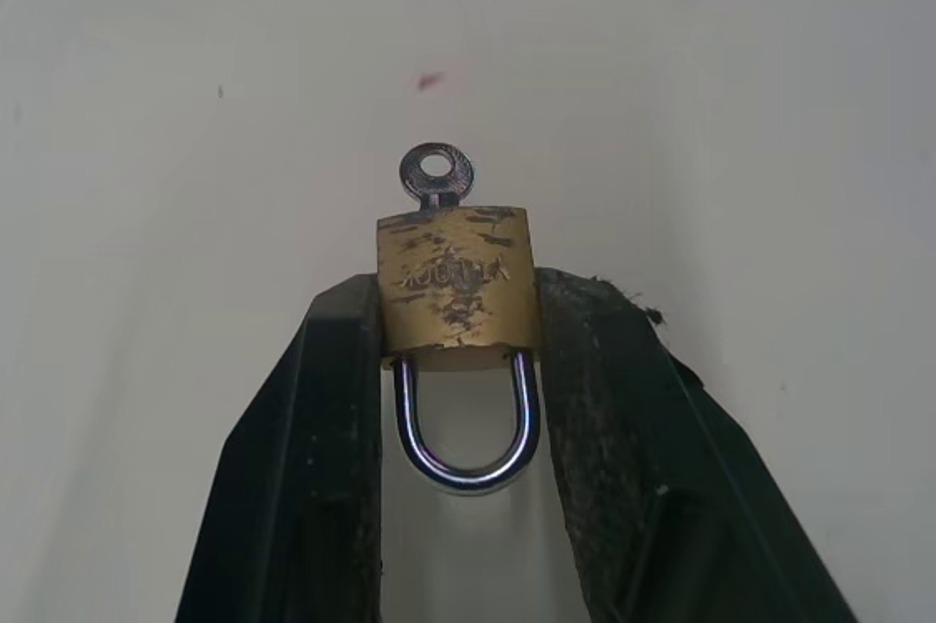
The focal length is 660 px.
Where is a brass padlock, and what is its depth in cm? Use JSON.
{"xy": [458, 284], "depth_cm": 9.0}
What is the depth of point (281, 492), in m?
0.061
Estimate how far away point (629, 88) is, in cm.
15.0
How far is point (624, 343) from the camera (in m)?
0.072
